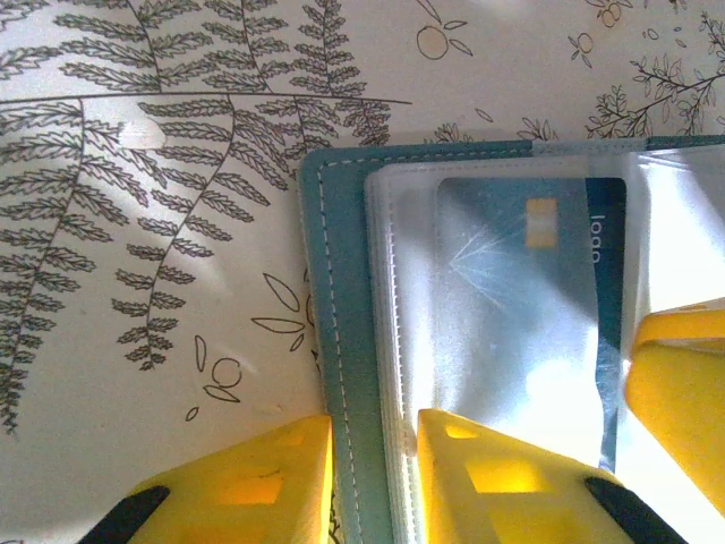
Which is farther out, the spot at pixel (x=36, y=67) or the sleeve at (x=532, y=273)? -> the sleeve at (x=532, y=273)
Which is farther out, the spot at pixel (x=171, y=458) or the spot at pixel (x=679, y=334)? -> the spot at pixel (x=679, y=334)
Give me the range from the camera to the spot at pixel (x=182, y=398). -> 8.4 cm
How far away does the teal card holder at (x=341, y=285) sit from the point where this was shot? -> 9.2 cm
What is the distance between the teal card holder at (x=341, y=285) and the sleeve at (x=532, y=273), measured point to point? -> 4.8 cm
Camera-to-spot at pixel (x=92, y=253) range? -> 7.7 cm
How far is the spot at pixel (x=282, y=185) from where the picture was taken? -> 9.0 cm
